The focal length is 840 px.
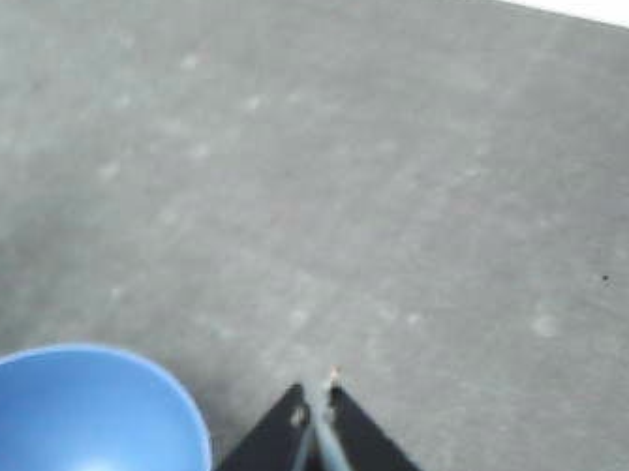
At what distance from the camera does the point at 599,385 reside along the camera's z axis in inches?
18.56

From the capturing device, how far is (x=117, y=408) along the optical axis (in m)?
0.42

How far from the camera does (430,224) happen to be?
0.57 meters

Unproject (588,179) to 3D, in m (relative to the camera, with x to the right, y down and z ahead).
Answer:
(0.192, -0.039, 0.593)

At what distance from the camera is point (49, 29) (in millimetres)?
755

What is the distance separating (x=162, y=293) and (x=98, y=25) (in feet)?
1.09

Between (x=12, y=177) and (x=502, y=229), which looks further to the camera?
(x=12, y=177)

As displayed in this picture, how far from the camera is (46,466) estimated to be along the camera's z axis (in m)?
0.43

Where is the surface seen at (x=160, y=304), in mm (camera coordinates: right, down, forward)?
(-95, 43, 524)

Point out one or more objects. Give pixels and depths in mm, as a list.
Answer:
- dark grey table [545,207]: 574 mm
- blue bowl [29,458]: 426 mm

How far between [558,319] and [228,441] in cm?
20.8

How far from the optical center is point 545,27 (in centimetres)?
73.2

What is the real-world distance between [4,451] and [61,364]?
5.3 centimetres

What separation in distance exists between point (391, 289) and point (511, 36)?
1.012ft

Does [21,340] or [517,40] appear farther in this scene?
[517,40]

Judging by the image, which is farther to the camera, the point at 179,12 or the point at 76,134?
the point at 179,12

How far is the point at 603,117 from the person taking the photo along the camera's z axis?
25.23 inches

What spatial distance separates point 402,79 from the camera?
68.6 centimetres
